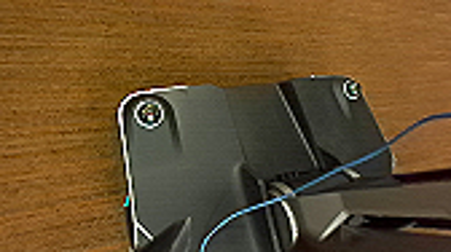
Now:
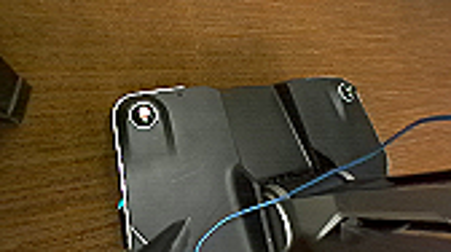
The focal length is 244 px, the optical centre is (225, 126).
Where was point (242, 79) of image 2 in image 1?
[247, 77]
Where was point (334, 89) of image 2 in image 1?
[339, 87]
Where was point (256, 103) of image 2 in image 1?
[260, 101]
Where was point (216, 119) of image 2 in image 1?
[221, 117]
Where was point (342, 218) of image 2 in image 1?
[348, 215]
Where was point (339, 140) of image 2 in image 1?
[344, 138]
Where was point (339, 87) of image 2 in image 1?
[344, 84]
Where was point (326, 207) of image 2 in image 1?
[332, 205]
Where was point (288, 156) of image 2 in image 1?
[293, 155]
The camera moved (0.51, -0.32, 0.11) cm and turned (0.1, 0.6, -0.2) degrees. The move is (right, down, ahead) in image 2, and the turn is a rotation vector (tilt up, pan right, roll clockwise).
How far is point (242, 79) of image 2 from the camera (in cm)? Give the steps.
In image 1: (247, 77)
Lens distortion: small
With the camera's turn undone = (247, 77) rotated by (-0.1, -0.6, 0.2) degrees = (245, 78)
Disparity in x = 245 - 242 = 3 px, too small to triangulate
Depth ≈ 70.3 cm
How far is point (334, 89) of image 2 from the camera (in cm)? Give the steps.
In image 1: (339, 87)
Lens distortion: small
With the camera's turn undone = (339, 87) rotated by (-0.1, -0.6, 0.2) degrees = (336, 88)
Disparity in x = 336 - 334 = 2 px, too small to triangulate
Depth ≈ 66.5 cm
